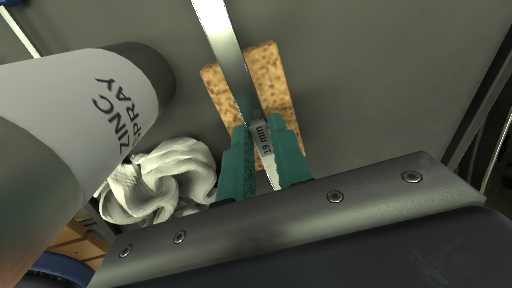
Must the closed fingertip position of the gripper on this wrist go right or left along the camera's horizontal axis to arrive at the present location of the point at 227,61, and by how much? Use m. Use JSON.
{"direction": "left", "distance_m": 0.020}

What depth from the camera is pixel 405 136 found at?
0.225 meters

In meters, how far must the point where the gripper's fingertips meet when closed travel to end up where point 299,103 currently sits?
0.068

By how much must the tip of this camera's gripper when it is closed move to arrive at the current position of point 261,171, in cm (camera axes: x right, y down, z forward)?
(0.4, 4.4, 9.2)

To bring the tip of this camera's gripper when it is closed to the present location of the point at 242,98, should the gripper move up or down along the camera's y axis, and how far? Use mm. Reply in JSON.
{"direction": "up", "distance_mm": 20}

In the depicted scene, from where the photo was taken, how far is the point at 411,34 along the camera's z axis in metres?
0.169

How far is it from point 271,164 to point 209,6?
0.115m

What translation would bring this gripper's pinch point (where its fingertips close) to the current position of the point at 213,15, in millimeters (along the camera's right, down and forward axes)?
(-26, -59, -44)

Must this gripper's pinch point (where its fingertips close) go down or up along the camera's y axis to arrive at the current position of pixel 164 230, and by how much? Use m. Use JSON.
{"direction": "down", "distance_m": 0.040}

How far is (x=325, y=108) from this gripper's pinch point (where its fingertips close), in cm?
8.8

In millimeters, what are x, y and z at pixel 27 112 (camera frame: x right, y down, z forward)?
(-74, -10, 64)

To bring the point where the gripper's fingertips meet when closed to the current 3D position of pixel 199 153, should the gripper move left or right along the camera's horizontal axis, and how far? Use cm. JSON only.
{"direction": "left", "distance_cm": 6.2}

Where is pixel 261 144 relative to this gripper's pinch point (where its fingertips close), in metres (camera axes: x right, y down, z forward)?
(0.001, 0.011, 0.002)

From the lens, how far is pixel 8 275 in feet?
0.175

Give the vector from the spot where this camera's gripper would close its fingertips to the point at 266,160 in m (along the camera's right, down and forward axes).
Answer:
(0.006, 0.024, 0.011)

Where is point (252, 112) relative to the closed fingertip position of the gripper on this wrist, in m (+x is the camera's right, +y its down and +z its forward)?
(-0.005, -0.012, -0.013)

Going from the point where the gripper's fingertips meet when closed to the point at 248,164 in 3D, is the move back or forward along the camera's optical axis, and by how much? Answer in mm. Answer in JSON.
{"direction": "back", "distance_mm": 38}

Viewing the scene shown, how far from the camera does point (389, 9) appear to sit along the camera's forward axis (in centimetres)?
15.8
